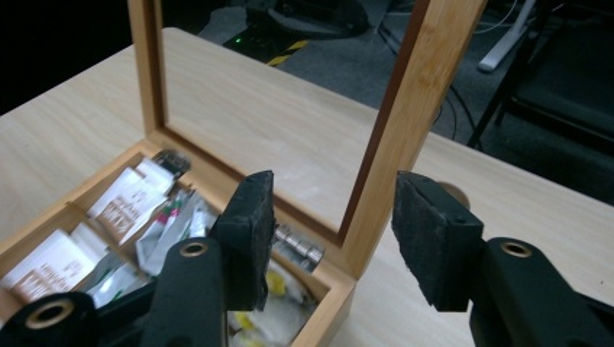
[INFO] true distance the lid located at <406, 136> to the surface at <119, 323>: 12.8 centimetres
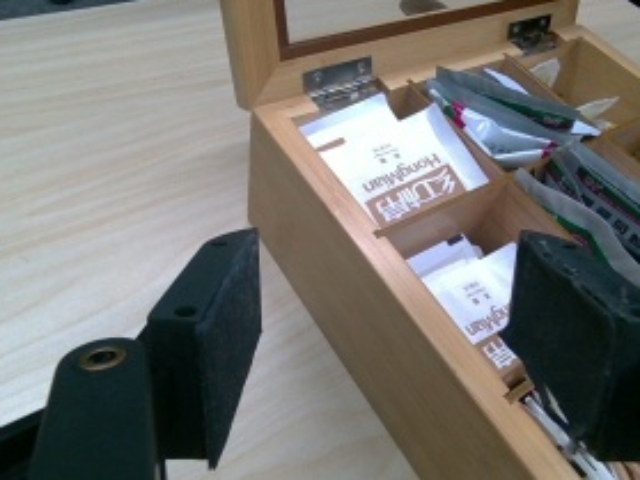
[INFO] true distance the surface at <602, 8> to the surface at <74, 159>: 51.2 centimetres
